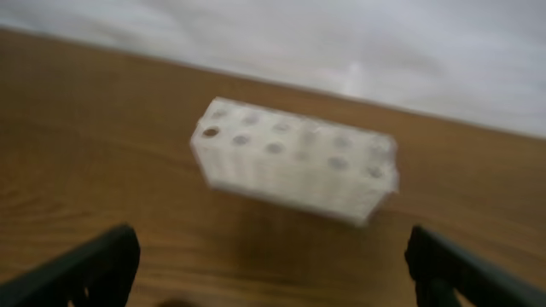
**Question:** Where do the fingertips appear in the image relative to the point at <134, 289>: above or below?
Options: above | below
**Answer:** above

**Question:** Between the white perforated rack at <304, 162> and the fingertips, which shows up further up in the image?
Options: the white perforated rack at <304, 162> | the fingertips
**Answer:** the white perforated rack at <304, 162>

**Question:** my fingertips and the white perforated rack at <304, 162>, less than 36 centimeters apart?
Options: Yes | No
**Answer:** Yes

